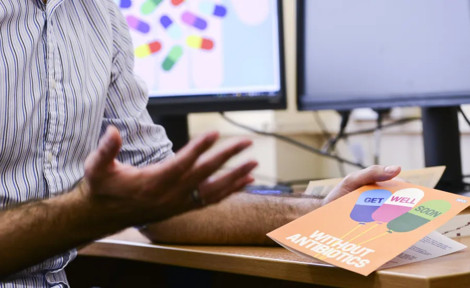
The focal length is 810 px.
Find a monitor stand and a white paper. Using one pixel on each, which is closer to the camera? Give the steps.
Monitor stand: at (443, 146), depth ≈ 136.9 cm
White paper: at (425, 250), depth ≈ 94.2 cm
Depths: 94.2 < 136.9
Answer: white paper
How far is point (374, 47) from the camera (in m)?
1.410
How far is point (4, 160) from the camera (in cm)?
108.1
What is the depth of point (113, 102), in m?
1.292
